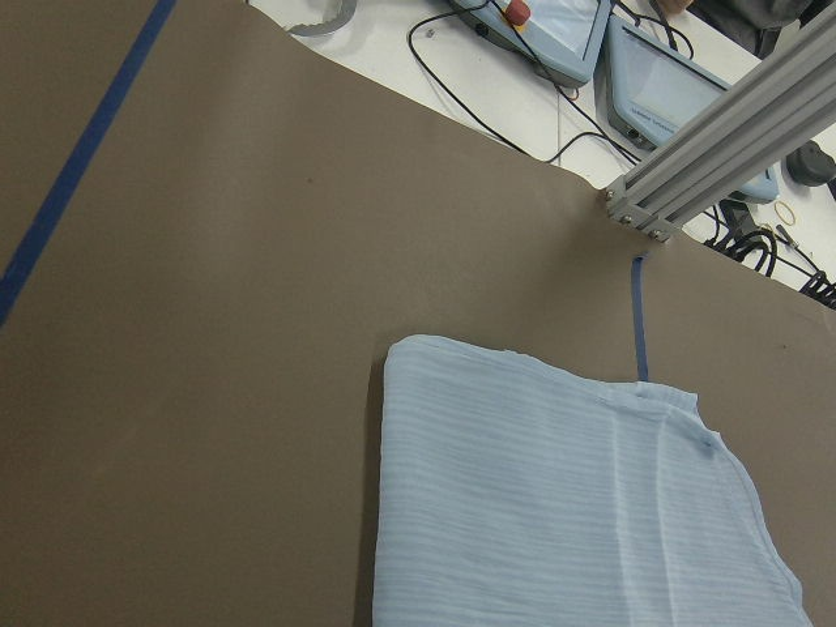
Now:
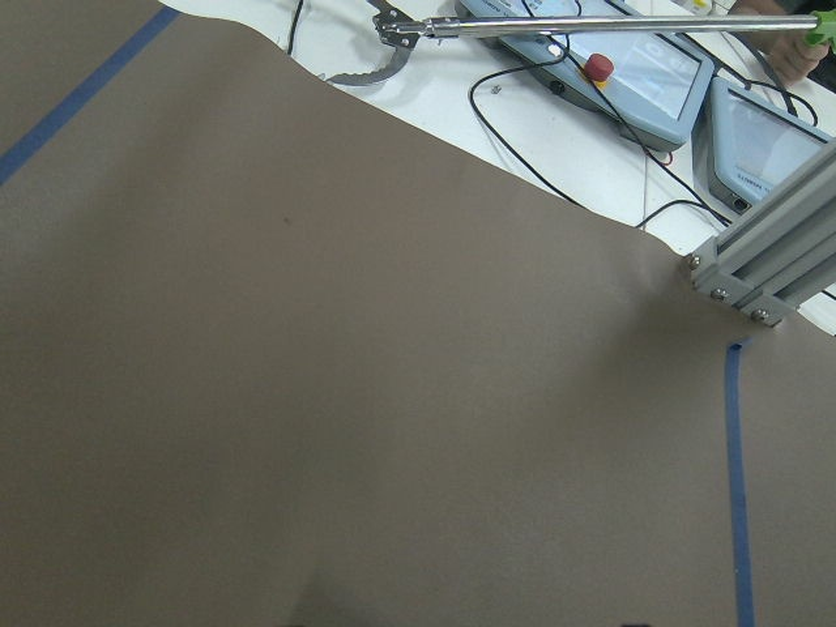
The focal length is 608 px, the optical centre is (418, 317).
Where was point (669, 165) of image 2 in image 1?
[576, 100]
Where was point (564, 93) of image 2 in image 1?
[488, 35]
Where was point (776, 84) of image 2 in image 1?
[660, 18]
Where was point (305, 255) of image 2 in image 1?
[327, 207]
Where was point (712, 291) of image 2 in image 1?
[621, 218]
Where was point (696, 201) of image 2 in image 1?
[599, 133]
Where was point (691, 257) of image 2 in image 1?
[606, 191]
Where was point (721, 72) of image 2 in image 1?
[616, 9]
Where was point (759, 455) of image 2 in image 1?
[655, 337]
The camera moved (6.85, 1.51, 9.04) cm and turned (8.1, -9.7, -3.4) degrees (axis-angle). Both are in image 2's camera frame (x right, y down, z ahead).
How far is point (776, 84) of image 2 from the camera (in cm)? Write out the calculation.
Match in image 1: (660, 18)
Lens distortion: small
Corrected for the turn = (660, 18) rotated by (-8.1, 9.7, 3.4) degrees = (786, 116)
Disparity in y = 116 - 84 = 32 px
Pixels from centre = 116 - 317 = -201 px
Depth = (focal length · move down - pixels from centre · move ahead) / disparity = (608 · 1.51 - (-201) · 9.04) / 32 = (918.08 - (-1817.04)) / 32 = 2735.12 / 32 = 85.5 cm
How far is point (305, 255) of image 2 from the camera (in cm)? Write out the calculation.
Match in image 1: (327, 207)
Lens distortion: small
Corrected for the turn = (327, 207) rotated by (-8.1, 9.7, 3.4) degrees = (435, 293)
Disparity in x = 435 - 305 = 130 px
Pixels from centre = 435 - 418 = 17 px
Depth = (focal length · move right - pixels from centre · move ahead) / disparity = (608 · 6.85 - 17 · 9.04) / 130 = (4164.8 - 153.68) / 130 = 4011.12 / 130 = 30.9 cm
